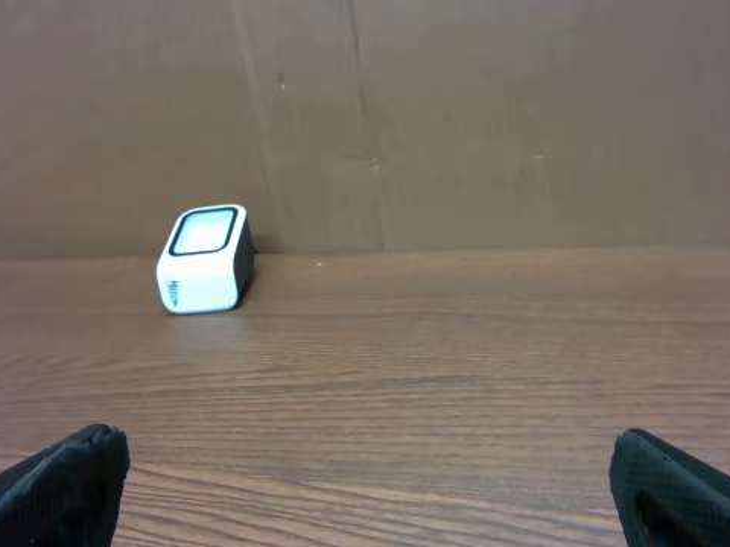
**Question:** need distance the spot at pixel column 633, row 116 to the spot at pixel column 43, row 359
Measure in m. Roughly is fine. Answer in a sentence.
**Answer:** The segment joining the spot at pixel column 633, row 116 and the spot at pixel column 43, row 359 has a length of 0.67m.

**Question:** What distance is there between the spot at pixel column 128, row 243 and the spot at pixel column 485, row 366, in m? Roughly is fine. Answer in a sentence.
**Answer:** The distance from the spot at pixel column 128, row 243 to the spot at pixel column 485, row 366 is 0.62m.

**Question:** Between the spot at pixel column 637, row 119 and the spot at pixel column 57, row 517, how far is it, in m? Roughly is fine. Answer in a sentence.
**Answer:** In the real scene, the spot at pixel column 57, row 517 and the spot at pixel column 637, row 119 are separated by 0.58m, point to point.

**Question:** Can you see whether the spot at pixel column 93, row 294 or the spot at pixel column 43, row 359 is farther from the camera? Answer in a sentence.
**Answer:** Of the spot at pixel column 93, row 294 and the spot at pixel column 43, row 359, the one with the larger depth is the spot at pixel column 93, row 294.

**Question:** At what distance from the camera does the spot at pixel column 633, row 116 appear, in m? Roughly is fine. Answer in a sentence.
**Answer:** The spot at pixel column 633, row 116 lies at roughly 0.51m from the camera.

